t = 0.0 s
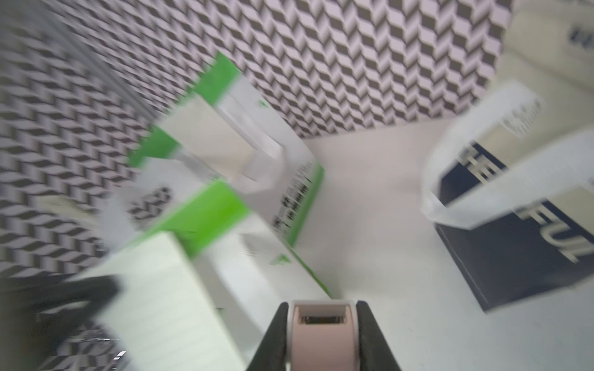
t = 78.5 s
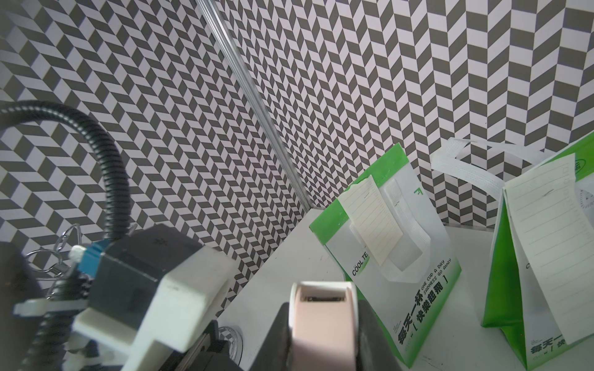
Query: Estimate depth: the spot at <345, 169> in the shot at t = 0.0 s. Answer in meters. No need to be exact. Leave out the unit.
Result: 0.45
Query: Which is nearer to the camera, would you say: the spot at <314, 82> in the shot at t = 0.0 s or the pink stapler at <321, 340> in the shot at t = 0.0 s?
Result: pink stapler at <321, 340> in the shot at t = 0.0 s
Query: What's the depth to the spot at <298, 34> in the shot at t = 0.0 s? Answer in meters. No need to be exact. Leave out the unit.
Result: 0.38
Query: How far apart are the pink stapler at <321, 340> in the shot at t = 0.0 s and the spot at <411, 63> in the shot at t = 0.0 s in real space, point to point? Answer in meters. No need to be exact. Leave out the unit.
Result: 0.45
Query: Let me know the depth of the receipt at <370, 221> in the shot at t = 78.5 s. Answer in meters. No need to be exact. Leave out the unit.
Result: 0.30
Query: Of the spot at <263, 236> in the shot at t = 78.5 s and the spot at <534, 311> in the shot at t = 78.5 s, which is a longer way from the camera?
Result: spot at <263, 236> in the shot at t = 78.5 s
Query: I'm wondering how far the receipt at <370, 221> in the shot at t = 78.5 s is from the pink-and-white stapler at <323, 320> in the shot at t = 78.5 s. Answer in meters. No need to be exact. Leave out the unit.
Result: 0.23
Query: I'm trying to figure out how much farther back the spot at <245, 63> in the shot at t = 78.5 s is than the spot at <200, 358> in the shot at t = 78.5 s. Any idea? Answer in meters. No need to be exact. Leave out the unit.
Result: 0.47
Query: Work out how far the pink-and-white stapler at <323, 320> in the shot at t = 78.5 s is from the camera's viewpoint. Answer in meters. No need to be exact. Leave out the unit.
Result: 0.08
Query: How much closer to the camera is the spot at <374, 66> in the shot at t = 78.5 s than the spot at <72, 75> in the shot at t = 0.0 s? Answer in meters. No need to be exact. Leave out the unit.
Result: 0.11
